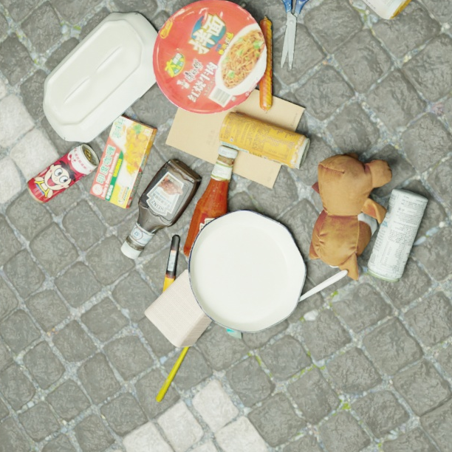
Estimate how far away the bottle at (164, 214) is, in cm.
122.0
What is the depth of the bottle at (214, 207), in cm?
118.2
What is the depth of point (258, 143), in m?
1.105
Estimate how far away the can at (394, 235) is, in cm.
110.7
